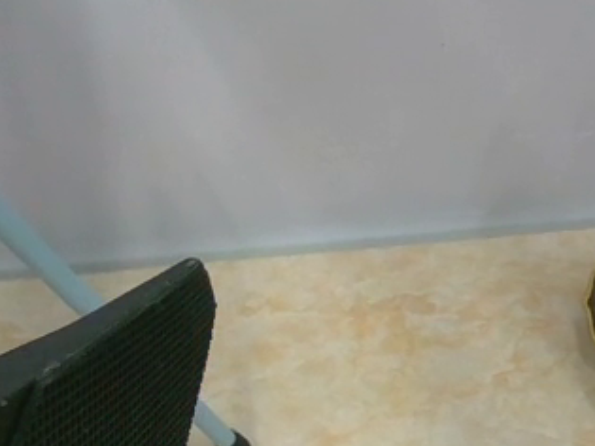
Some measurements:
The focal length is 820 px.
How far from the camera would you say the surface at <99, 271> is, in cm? 79.2 cm
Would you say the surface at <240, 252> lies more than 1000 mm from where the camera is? no
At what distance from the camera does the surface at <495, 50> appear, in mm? 694 mm
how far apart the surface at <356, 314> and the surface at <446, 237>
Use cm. 15.3 cm
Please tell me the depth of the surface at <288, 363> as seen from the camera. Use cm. 66.3 cm
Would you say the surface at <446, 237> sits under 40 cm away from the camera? no
